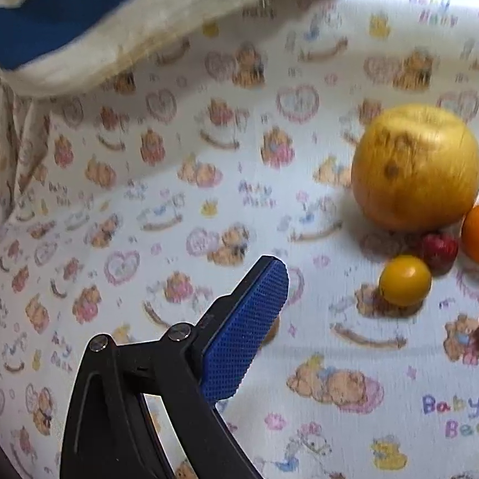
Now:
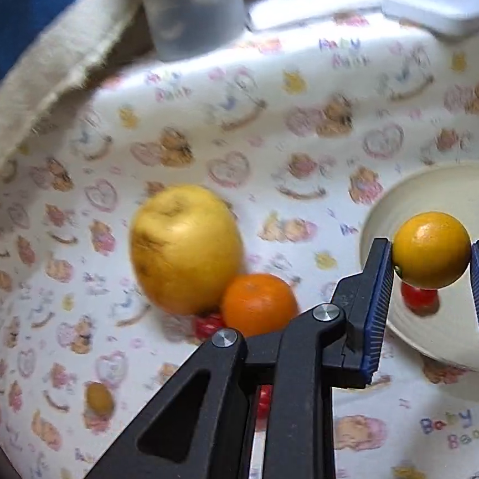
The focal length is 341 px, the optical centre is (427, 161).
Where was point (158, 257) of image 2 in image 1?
[420, 160]
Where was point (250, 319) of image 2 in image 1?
out of view
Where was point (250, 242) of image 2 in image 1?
hidden
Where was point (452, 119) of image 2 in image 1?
out of view
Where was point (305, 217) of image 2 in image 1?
out of view
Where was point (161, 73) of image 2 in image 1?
out of view
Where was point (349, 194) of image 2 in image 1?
out of view
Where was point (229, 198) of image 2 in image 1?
hidden
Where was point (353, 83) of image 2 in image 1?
out of view
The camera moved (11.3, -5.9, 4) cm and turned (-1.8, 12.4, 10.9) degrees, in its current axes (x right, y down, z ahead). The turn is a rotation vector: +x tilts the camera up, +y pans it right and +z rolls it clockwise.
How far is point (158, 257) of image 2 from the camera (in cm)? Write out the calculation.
In image 1: (420, 160)
Lens distortion: too large to triangulate
Depth ≈ 14.8 cm
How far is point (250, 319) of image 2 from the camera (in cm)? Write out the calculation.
In image 1: out of view, so can't triangulate
Depth ≈ 16.3 cm
